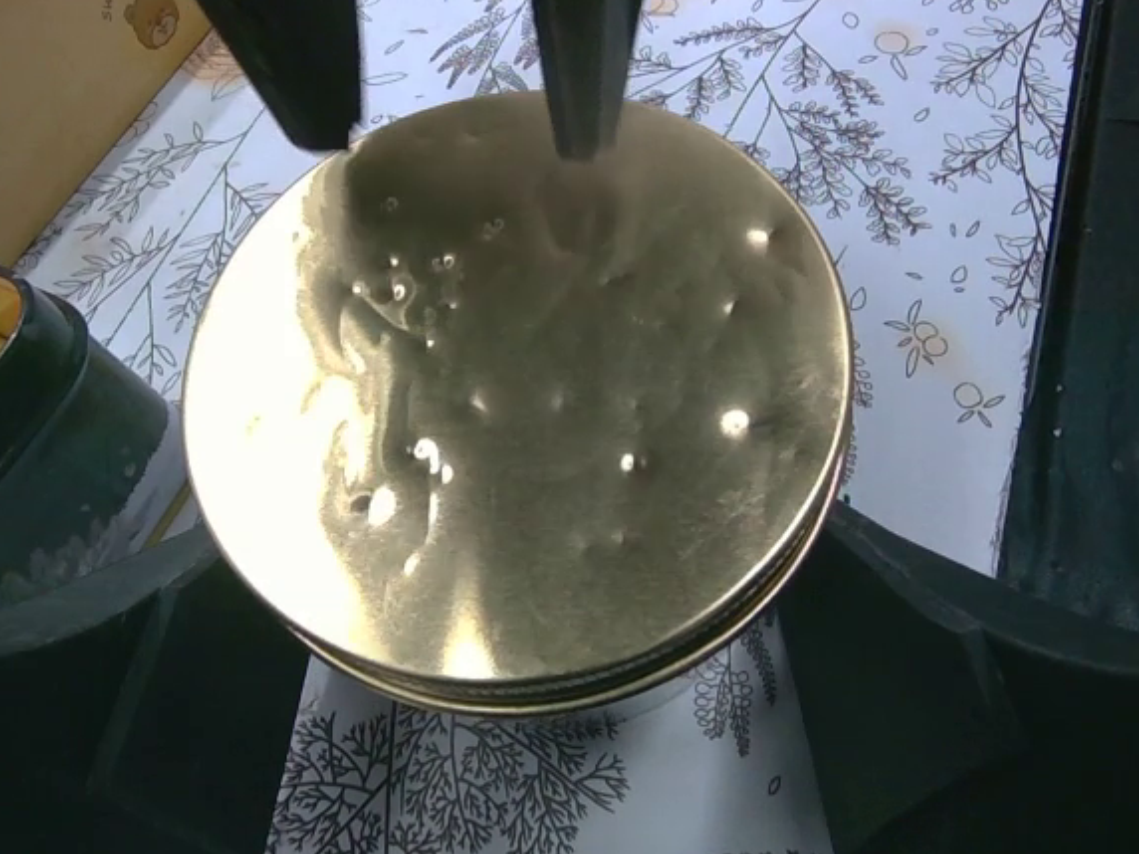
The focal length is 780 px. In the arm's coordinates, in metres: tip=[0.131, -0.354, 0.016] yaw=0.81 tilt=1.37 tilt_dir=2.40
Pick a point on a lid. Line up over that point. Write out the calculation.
Lid: at (516, 407)
Going straight down, the gripper lands at: (548, 489)
Offset right in the image ≈ 0.002 m
Offset up in the image ≈ -0.012 m, ignoring height (the point only appears above the landing spot because of the viewpoint)
Image right, in the arm's axes = (cos(yaw), sin(yaw)) = (cos(0.81), sin(0.81)) = (0.689, 0.724)
Image up, in the arm's axes = (-sin(yaw), cos(yaw)) = (-0.724, 0.689)
Move = offset right × image right + offset up × image up = 0.002 × (0.689, 0.724) + (-0.012) × (-0.724, 0.689) = (0.010, -0.007) m
New position = tip + move = (0.131, -0.354) + (0.010, -0.007) = (0.141, -0.361) m
Distance to move = √(0.010² + (-0.007)²) = 0.012 m
Lined up before the move (within 0.02 m)? 0.012 < 0.02, so yes
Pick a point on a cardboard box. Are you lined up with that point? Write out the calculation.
Cardboard box: at (56, 50)
Going straight down, the gripper lands at: (548, 489)
Offset right in the image ≈ -0.128 m
Offset up in the image ≈ 0.117 m
Image right, in the arm's axes = (cos(yaw), sin(yaw)) = (cos(0.81), sin(0.81)) = (0.689, 0.724)
Image up, in the arm's axes = (-sin(yaw), cos(yaw)) = (-0.724, 0.689)
Move = offset right × image right + offset up × image up = -0.128 × (0.689, 0.724) + 0.117 × (-0.724, 0.689) = (-0.173, -0.012) m
New position = tip + move = (0.131, -0.354) + (-0.173, -0.012) = (-0.042, -0.366) m
Distance to move = √((-0.173)² + (-0.012)²) = 0.173 m
Lined up (within 0.02 m)? 0.173 ≥ 0.02, so no
